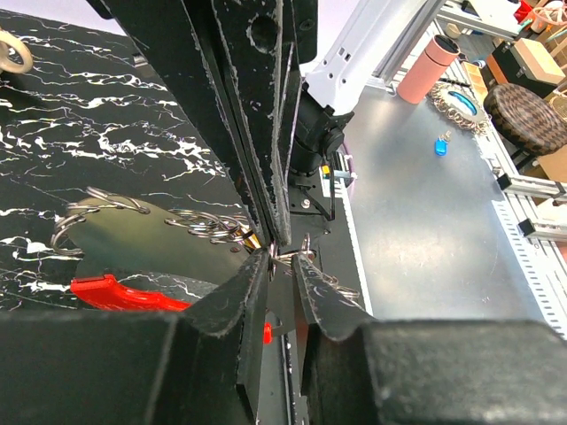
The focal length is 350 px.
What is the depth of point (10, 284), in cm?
36.9
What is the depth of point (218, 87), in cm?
10.3
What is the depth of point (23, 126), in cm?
46.8
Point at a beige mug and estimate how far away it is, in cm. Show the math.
Location: (22, 50)
Endpoints: (16, 37), (16, 73)
Span in pixels = 73 − 37 = 36 px
True span ≈ 5.0 cm
Distance from the camera = focal length × true span / span in pixels = 350 × 5.0 / 36 = 48.6 cm
